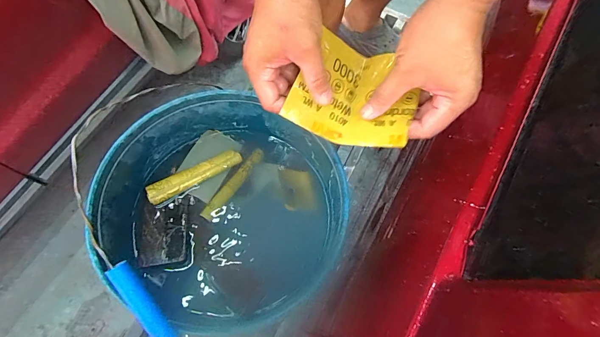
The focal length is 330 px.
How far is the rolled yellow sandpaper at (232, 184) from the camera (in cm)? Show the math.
Opposite edges: (262, 151), (203, 218)
Real size ≈ 13.9 cm
Size in the image = sqrt((262 - 203)^2 + (218 - 151)^2) = 89 px
Depth = focal length * real size / size in the image = 330 * 13.9 / 89 = 51.5 cm
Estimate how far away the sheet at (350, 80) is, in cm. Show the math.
Opposite edges: (297, 74), (413, 116)
Real size ≈ 13.5 cm
Size in the image = sqrt((413 - 297)^2 + (116 - 74)^2) = 123 px
Depth = focal length * real size / size in the image = 330 * 13.5 / 123 = 36.2 cm
